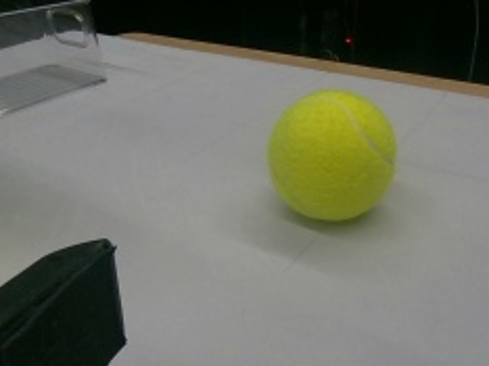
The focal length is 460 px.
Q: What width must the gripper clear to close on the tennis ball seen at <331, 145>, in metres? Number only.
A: 0.060
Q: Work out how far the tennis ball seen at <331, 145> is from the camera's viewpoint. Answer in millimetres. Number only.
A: 205
